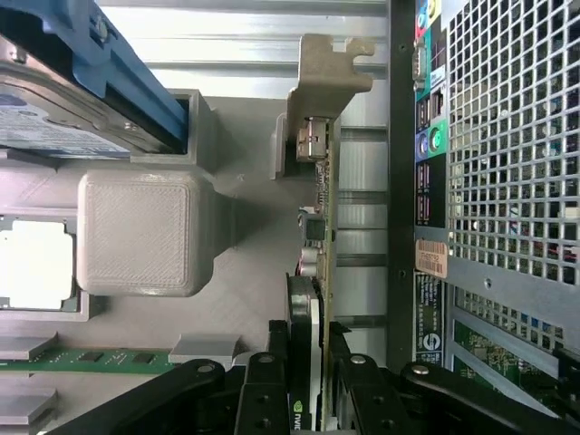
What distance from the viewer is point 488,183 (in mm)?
139

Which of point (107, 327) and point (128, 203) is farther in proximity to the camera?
point (107, 327)

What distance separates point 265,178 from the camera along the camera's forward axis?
0.218m

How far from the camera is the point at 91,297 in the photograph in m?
0.208

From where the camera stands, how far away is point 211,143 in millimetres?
205

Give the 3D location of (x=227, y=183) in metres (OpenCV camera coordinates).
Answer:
(-0.037, -0.023, 0.218)

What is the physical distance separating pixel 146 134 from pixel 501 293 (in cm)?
15.1

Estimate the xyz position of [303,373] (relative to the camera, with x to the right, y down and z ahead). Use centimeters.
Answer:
(0.5, 5.5, 12.9)

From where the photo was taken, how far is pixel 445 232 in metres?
0.175

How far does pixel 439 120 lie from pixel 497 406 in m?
0.138

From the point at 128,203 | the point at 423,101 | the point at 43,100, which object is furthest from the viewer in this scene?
the point at 423,101

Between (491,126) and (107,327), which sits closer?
(491,126)

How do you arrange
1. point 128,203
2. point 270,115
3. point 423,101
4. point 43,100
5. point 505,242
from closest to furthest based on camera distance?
point 128,203, point 43,100, point 505,242, point 423,101, point 270,115

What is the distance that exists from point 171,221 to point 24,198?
0.190 meters

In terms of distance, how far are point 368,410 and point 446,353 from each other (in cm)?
15.7

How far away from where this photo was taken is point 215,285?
21.9 cm

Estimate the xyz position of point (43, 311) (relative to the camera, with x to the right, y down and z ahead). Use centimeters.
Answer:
(-14.2, 5.2, 20.4)

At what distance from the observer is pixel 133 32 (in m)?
0.223

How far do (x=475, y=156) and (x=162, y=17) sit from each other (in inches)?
7.95

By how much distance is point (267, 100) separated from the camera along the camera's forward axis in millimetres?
220

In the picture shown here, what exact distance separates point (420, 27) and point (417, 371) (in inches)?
7.37

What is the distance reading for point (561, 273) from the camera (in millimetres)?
103

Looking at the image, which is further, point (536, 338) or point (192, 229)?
point (536, 338)
